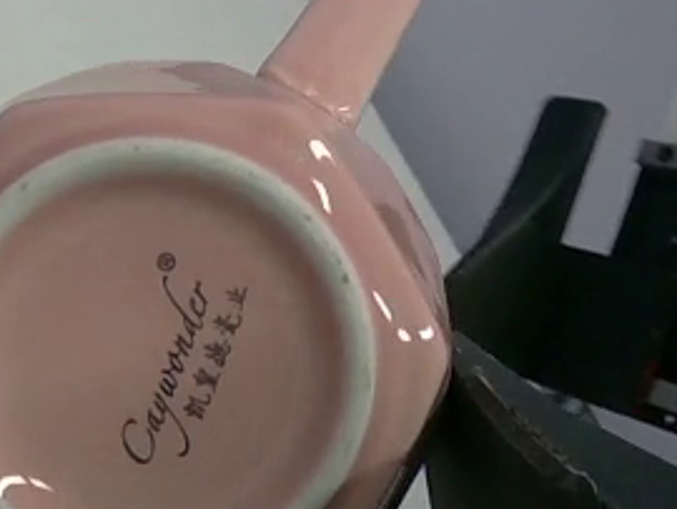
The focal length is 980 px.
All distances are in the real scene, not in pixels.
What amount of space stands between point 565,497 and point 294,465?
31 millimetres

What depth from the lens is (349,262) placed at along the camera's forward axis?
0.106 m

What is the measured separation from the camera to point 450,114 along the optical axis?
2.848ft

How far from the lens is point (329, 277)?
10.5cm

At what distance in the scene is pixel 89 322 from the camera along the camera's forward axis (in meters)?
0.103

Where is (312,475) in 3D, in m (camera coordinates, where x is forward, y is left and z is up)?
(0.105, 0.003, -0.023)

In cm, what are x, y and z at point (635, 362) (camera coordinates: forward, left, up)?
(32.6, -9.3, -3.4)

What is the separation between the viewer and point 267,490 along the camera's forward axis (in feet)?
0.345

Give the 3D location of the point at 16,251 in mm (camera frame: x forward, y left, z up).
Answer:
(101, 34, 0)

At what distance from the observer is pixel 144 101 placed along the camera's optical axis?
0.104 meters

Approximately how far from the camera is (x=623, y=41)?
2.605 ft

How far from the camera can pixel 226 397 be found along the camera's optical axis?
105 mm

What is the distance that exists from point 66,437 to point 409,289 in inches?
1.62

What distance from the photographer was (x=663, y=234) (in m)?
0.342

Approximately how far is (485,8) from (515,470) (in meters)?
0.776
